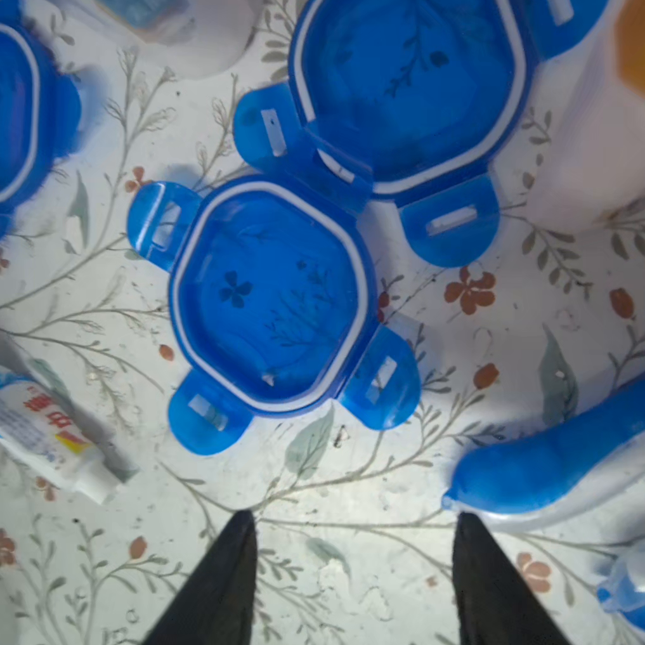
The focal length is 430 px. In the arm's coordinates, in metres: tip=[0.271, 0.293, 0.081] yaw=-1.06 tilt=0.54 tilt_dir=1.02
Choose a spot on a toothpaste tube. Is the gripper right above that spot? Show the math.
Toothpaste tube: pixel (14, 408)
Where the gripper would land: (407, 440)
Offset right in the image ≈ -0.174 m
Offset up in the image ≈ 0.002 m
Image right, in the arm's axes = (cos(yaw), sin(yaw)) = (cos(-1.06), sin(-1.06)) = (0.489, -0.872)
Image up, in the arm's axes = (-sin(yaw), cos(yaw)) = (0.872, 0.489)
Move = offset right × image right + offset up × image up = -0.174 × (0.489, -0.872) + 0.002 × (0.872, 0.489) = (-0.083, 0.153) m
Goal = tip + move = (0.271, 0.293) + (-0.083, 0.153) = (0.188, 0.446) m
Length of the move = √((-0.083)² + 0.153²) = 0.174 m
Lined up (within 0.02 m)? 0.174 ≥ 0.02, so no
